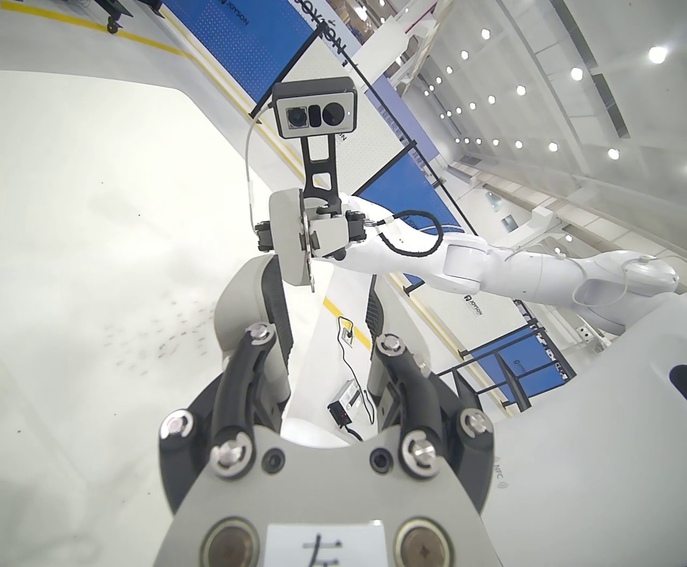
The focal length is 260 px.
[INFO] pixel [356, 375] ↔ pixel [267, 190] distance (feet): 4.7
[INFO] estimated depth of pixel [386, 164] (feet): 9.6
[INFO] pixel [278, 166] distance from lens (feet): 9.2
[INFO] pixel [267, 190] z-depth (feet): 2.2
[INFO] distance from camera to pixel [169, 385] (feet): 0.9
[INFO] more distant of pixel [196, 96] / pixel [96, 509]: pixel [196, 96]
